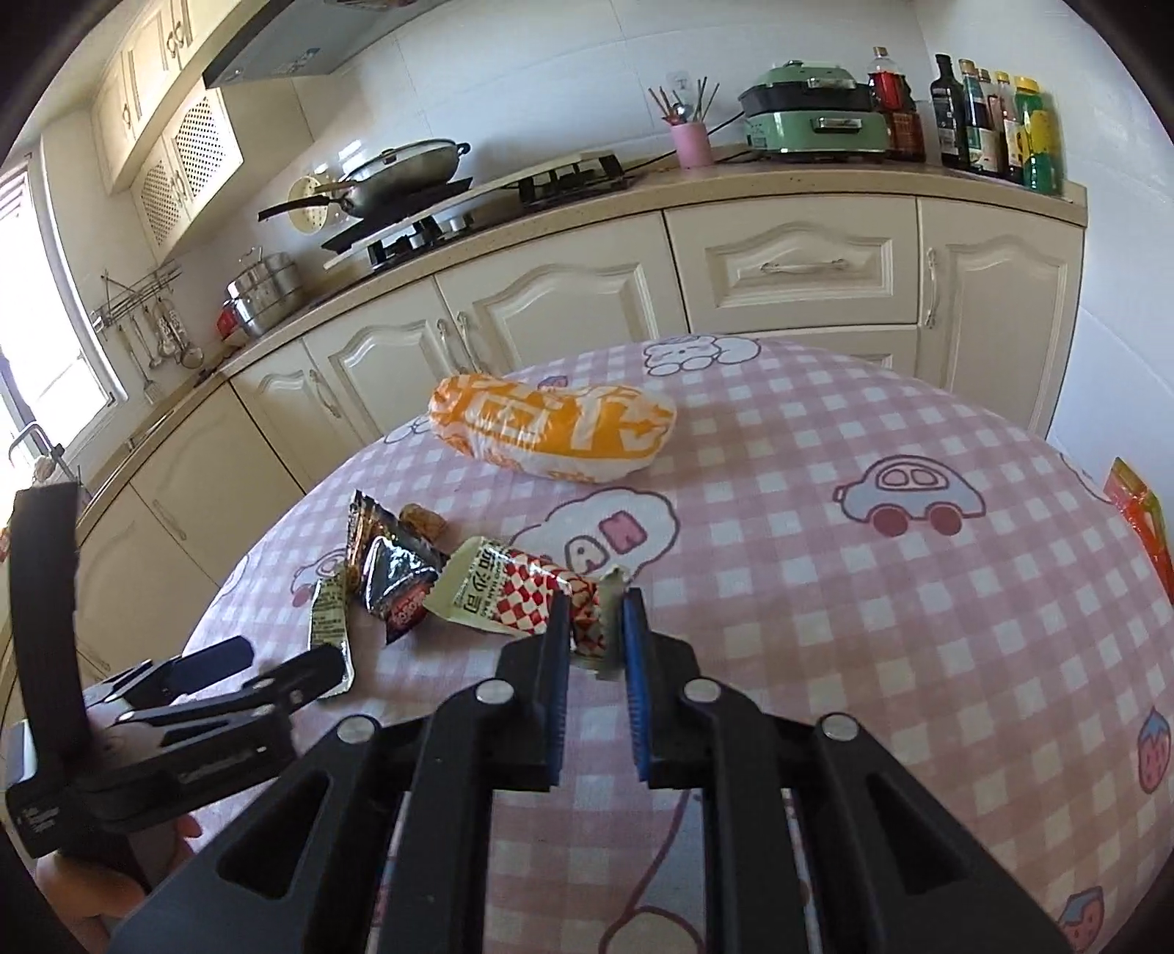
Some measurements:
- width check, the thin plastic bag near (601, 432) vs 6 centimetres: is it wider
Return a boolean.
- false
